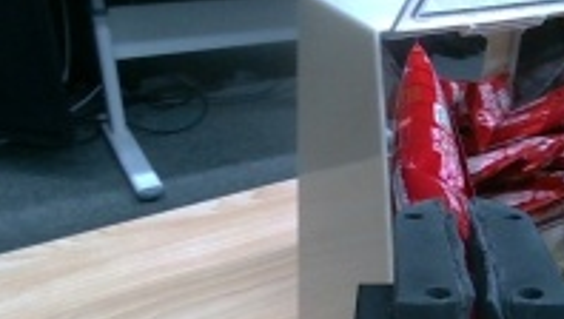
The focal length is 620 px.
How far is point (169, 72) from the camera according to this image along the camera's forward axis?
94.91 inches

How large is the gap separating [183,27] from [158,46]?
9.8cm

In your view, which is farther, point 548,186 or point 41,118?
point 41,118

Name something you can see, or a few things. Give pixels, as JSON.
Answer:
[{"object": "sachet", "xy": [428, 146]}]

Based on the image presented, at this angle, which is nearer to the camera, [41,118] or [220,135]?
[41,118]

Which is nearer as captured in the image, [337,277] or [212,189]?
[337,277]

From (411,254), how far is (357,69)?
17.5cm

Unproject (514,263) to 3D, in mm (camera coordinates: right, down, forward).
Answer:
(33, 15, 83)

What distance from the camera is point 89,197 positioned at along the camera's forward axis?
5.702 ft

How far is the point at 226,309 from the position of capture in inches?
18.10

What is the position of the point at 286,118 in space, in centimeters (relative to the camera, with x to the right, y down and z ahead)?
(2.4, -13.7, 216.0)

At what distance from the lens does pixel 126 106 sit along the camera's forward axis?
7.236ft

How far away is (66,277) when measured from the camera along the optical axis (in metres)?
0.493

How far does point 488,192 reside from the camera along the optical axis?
216 mm

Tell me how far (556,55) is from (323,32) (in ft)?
0.431

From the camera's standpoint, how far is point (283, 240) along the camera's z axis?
53.1 centimetres

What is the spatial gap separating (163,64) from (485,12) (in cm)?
228.2

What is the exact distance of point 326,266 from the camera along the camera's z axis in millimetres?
326
